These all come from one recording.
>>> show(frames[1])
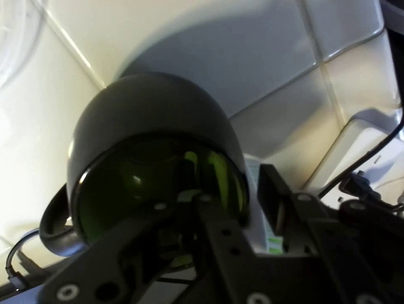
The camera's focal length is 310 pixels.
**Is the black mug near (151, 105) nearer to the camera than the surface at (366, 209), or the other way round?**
the surface at (366, 209)

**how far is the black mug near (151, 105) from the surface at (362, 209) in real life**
10.0 centimetres

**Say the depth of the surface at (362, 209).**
12.2 centimetres

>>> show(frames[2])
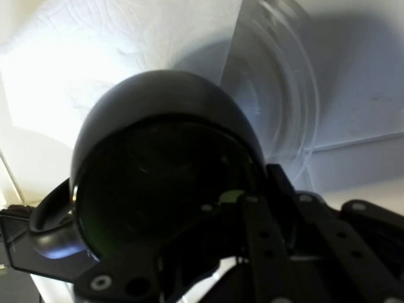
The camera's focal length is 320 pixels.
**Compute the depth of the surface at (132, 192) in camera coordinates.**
14.6 centimetres

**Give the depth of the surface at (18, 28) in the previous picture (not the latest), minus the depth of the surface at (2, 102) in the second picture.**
-12.8 centimetres

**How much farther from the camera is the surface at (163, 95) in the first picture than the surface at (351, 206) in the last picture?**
3.7 centimetres

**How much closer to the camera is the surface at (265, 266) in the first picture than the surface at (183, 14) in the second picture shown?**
12.4 centimetres

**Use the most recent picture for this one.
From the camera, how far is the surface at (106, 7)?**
21.0 centimetres

